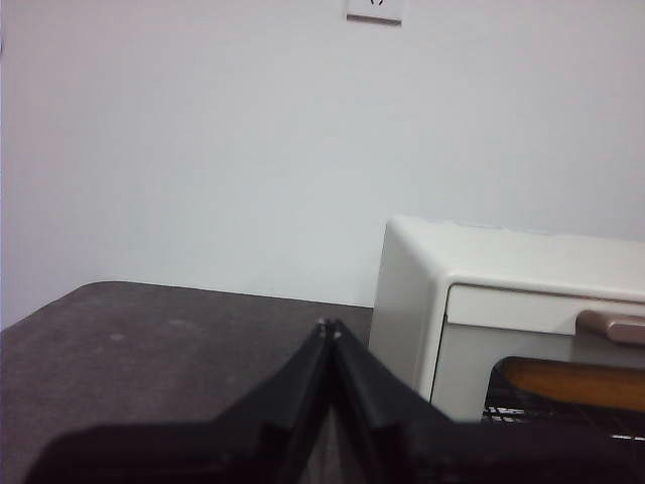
How far away from the viewer does the spot at [575, 383] sit? Reply in plain English.
The spot at [575, 383] has a depth from the camera of 0.323 meters.
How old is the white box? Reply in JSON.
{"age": null, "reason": "can't tell from the photo"}
Depth reading at the point at [151, 297]? Reply in plain English.
The camera is separated from the point at [151, 297] by 0.719 meters.
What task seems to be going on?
No clear task is visible; the gripper is empty and faces a white appliance-like box on a dark surface.
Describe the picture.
A dark gripper is seen over a dark surface, with a white box-like appliance with an open front on the right and a plain pale wall behind.
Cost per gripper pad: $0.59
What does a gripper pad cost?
A gripper pad costs $0.59.
